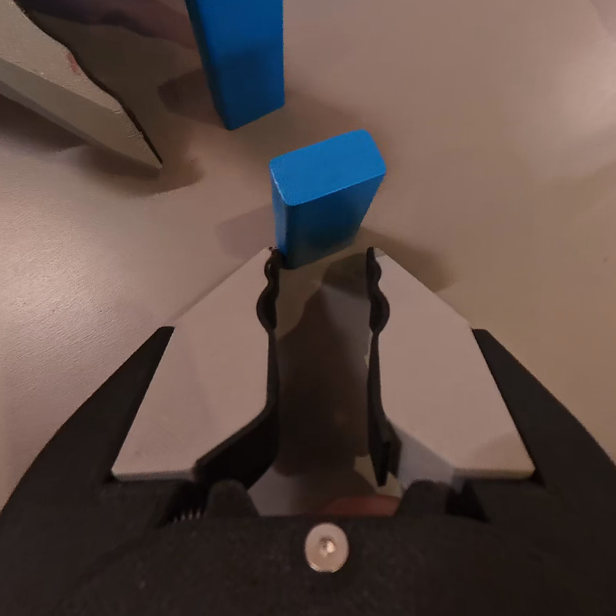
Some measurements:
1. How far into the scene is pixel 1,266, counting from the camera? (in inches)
5.9 inches
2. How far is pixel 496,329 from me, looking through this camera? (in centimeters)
15.4 centimeters
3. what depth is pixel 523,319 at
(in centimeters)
15.5 centimeters
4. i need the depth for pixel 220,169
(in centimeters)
16.2 centimeters
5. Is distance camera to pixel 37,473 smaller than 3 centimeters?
no
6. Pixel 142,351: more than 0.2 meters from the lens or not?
no
